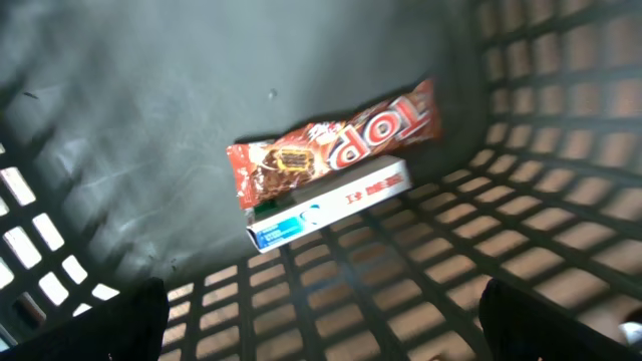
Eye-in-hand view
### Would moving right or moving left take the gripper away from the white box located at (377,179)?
Left

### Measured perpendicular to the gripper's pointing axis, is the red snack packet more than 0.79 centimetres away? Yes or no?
Yes

